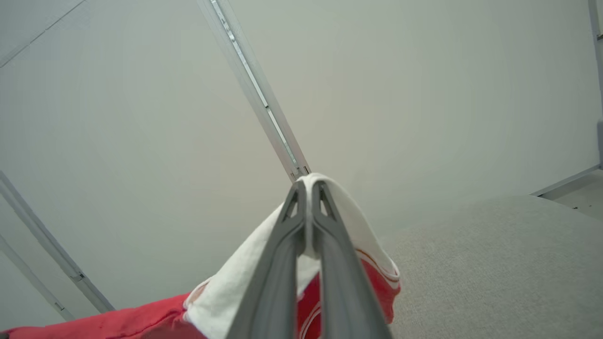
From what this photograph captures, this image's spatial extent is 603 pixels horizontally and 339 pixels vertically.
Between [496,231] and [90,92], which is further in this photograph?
[90,92]

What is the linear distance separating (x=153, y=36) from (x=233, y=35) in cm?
20.9

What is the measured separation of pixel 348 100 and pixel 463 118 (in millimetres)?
308

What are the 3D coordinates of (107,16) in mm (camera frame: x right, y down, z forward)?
(-494, -389, 560)

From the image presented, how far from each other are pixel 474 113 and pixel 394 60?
0.256 meters

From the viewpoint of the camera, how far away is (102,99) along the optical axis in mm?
627

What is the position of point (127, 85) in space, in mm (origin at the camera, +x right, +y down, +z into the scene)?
(-473, -228, 616)

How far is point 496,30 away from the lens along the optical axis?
1.741 feet

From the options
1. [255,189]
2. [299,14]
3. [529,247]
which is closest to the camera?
[529,247]

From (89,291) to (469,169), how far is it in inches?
55.09

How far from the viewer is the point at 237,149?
0.669 m

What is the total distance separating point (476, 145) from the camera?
622mm

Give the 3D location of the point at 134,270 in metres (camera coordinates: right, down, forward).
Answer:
(-0.615, 0.375, 0.833)

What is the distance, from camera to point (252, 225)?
747 millimetres

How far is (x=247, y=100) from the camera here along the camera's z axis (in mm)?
623

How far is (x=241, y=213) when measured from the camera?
736 millimetres

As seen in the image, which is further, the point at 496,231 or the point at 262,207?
the point at 262,207

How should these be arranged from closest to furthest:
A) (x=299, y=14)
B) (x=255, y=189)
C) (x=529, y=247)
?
1. (x=529, y=247)
2. (x=299, y=14)
3. (x=255, y=189)

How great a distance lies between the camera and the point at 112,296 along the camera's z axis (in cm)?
87.5

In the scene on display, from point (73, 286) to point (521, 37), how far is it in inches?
63.85

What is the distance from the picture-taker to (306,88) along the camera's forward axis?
607 millimetres

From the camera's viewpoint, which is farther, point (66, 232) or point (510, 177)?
point (66, 232)

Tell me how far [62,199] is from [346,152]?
0.945 metres
